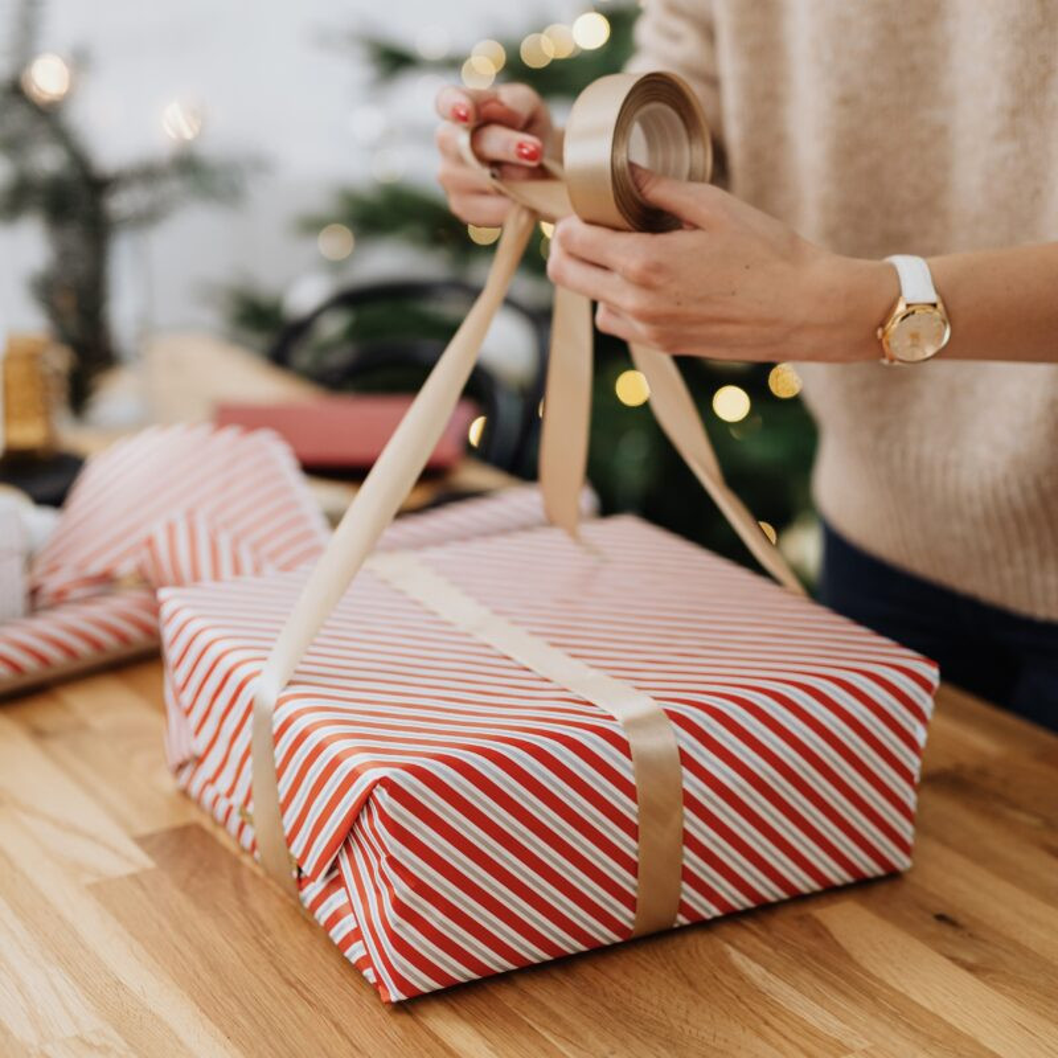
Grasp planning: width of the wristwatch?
around 3.0 cm
